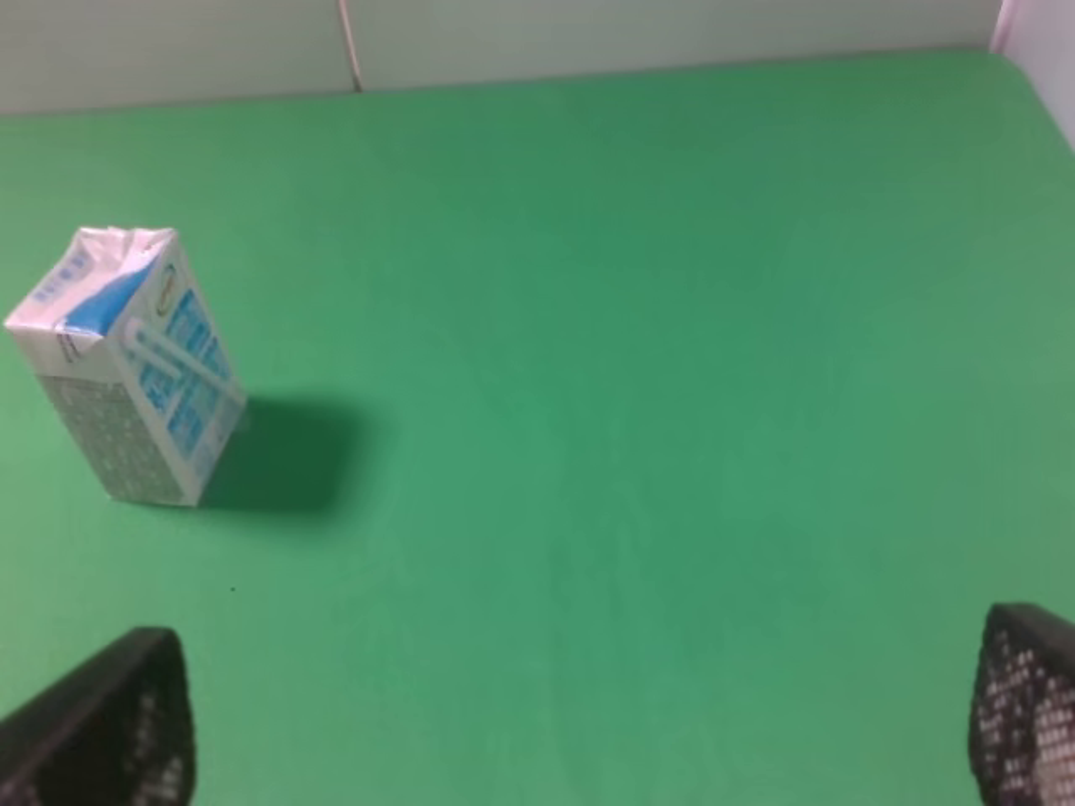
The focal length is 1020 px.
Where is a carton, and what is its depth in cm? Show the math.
Location: (136, 375)
Endpoints: (70, 245), (210, 479)
Size in pixels = √((210 - 70)² + (479 - 245)²) = 273 px
Physical size ≈ 11.3 cm
Depth = focal length × physical size / size in pixels = 1020 × 11.3 / 273 = 42.2 cm
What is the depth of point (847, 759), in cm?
36.1
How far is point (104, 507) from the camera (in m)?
0.45
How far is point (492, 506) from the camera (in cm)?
43.8
